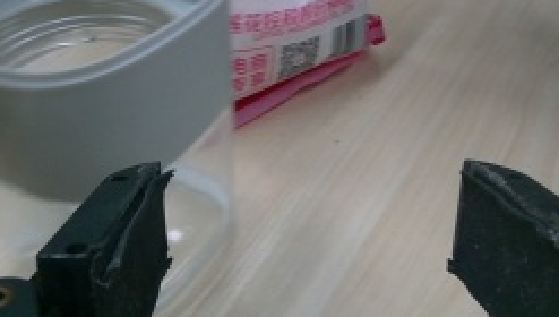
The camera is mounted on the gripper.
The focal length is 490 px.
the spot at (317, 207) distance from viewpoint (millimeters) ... 211
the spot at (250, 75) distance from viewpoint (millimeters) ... 229
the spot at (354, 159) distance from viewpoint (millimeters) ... 233
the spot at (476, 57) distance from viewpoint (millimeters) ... 305
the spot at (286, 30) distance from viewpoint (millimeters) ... 228
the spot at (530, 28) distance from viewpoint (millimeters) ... 338
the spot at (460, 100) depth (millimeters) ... 272
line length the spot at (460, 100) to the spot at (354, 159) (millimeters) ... 82
